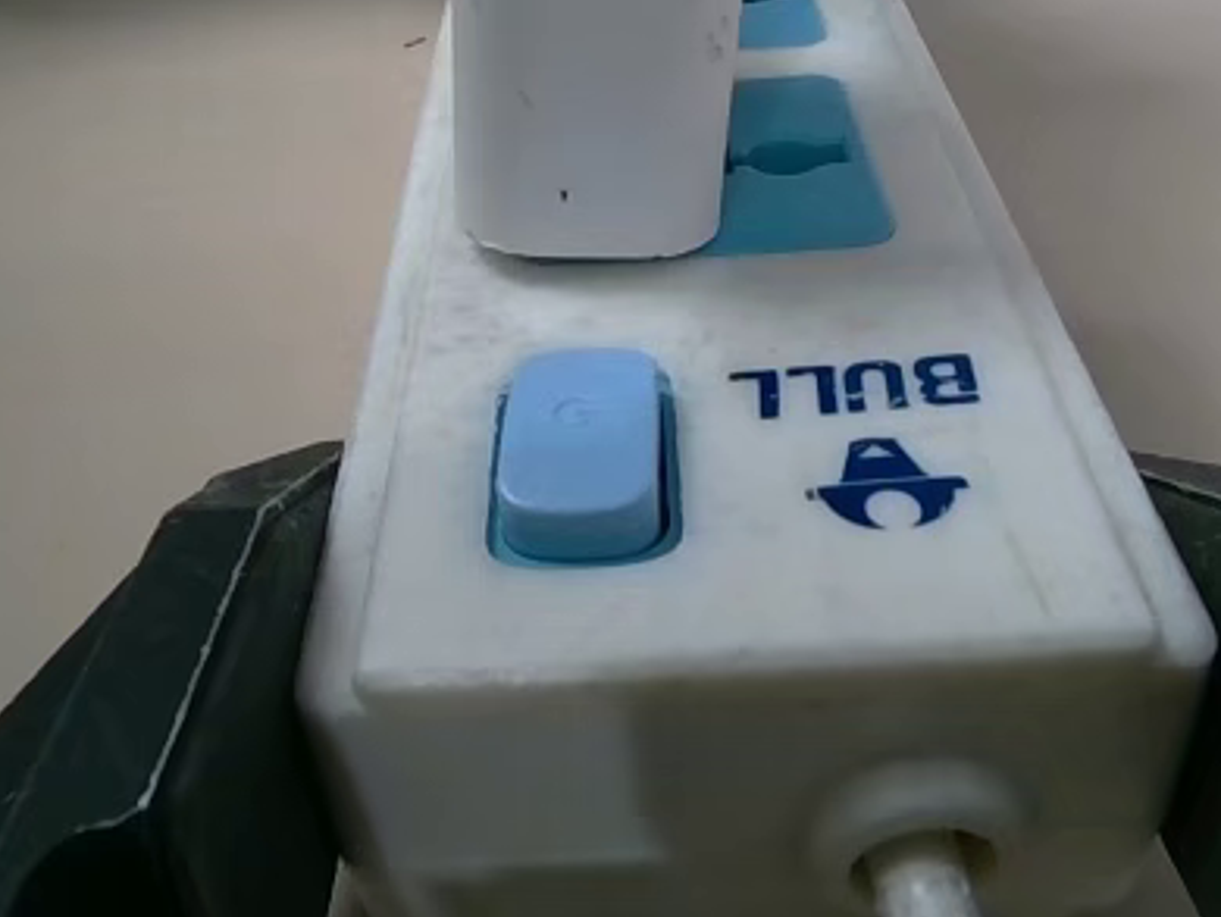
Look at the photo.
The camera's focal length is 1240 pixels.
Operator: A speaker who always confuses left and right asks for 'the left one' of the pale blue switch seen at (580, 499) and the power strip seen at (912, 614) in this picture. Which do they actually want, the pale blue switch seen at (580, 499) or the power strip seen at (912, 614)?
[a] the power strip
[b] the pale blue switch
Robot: a
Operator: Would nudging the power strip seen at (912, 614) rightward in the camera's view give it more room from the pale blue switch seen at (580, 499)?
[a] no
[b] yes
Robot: b
